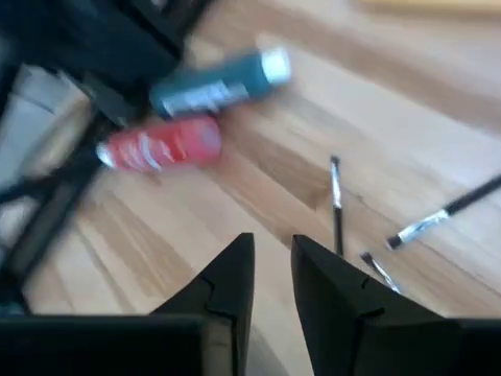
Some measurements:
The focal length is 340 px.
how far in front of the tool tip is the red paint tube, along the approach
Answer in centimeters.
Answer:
Roughly 27.4 cm.
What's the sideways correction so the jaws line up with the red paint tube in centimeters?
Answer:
From here, 10.3 cm to the left.
